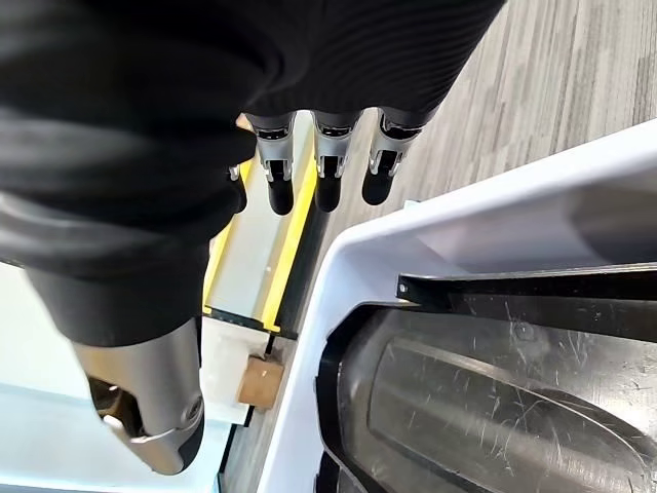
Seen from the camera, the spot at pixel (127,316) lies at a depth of 2.4 in.
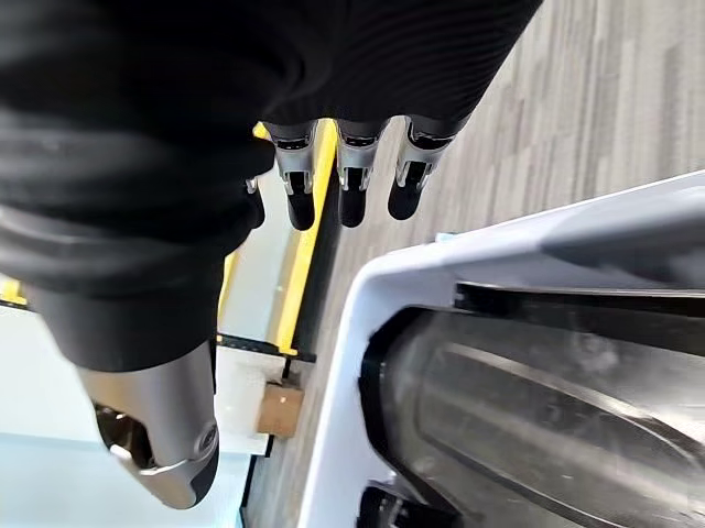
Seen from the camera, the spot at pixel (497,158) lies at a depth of 30.6 in.
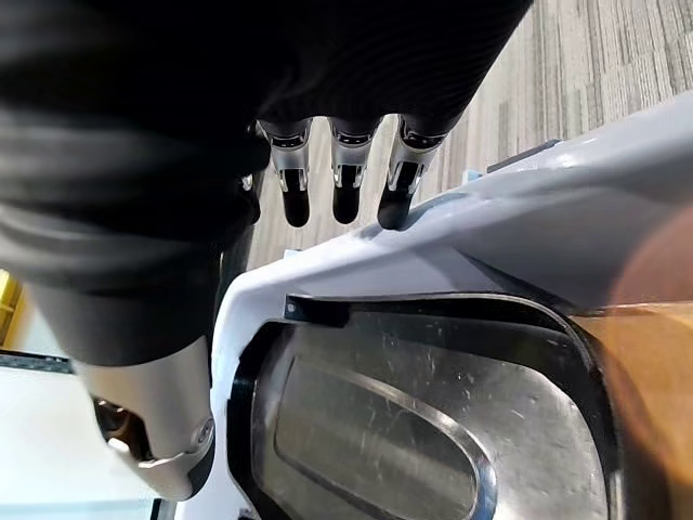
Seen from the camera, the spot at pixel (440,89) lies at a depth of 3.0 in.
